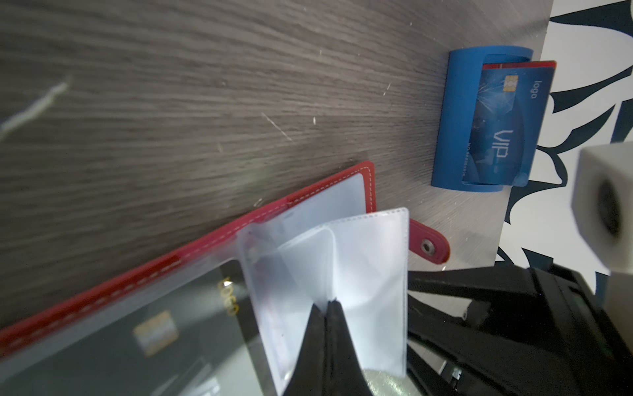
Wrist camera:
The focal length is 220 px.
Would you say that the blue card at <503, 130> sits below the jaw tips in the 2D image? No.
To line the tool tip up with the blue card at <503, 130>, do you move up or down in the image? Up.
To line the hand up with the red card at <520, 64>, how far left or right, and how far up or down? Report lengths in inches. Right 5.8 in; up 3.7 in.
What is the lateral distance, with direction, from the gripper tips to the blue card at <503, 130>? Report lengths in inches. Right 5.7 in.
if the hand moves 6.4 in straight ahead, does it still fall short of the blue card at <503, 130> No.
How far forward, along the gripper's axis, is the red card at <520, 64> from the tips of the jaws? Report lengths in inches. 4.8 in.
